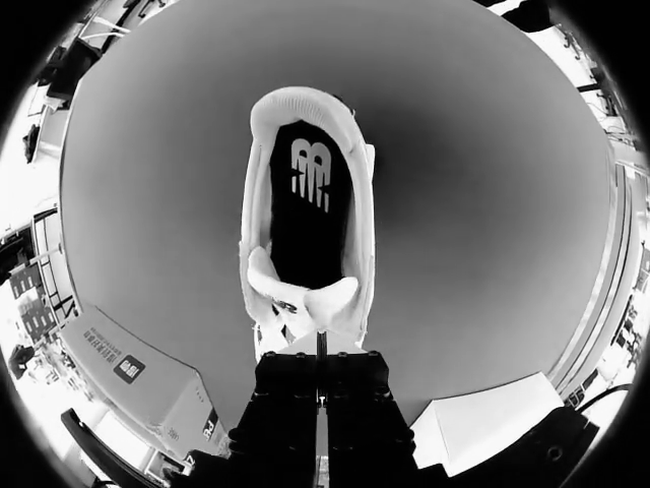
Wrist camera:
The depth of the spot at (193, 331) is 10.2 in.
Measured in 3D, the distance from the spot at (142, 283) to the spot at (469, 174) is 18.2 in.
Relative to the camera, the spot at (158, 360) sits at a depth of 10.5 in.
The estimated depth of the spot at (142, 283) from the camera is 9.7 in.
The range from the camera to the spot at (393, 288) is 8.4 in.
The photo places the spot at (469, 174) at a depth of 6.9 in.
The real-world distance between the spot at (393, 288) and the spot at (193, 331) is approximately 11.0 in.
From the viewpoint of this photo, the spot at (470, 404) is 9.3 in away.
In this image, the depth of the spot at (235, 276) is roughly 8.9 in.
